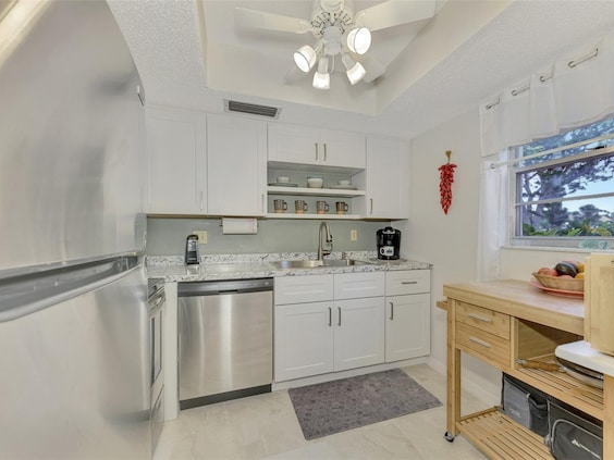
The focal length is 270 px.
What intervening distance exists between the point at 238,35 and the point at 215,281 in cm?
171

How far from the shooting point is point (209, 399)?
194 centimetres

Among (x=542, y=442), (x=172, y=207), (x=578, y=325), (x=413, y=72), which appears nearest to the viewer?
(x=578, y=325)

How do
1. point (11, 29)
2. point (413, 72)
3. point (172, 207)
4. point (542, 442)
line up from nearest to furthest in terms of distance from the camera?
point (11, 29)
point (542, 442)
point (413, 72)
point (172, 207)

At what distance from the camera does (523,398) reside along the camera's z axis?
57.8 inches

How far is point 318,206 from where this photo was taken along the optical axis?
285 cm

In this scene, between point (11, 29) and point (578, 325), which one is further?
point (578, 325)

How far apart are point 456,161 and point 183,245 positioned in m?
2.49

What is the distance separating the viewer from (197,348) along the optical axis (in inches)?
74.2

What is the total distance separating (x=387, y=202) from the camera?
276 cm

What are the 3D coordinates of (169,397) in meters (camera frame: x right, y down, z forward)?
(-0.91, 1.11, 1.81)

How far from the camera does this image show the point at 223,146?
7.50 ft

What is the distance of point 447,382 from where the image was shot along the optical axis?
1588 millimetres

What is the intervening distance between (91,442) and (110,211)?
0.39 m

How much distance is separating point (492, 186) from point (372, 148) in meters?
1.19

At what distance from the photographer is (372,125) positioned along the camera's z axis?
2502 millimetres

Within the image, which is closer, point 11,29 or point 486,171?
point 11,29

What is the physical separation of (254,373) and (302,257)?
1150 millimetres

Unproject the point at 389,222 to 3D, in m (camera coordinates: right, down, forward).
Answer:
(0.95, -0.09, 3.09)

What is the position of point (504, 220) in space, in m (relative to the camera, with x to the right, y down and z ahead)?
(1.38, -0.07, 1.85)

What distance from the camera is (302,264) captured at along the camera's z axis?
8.98 feet

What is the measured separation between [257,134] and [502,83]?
184cm

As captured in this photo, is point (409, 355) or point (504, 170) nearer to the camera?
point (504, 170)
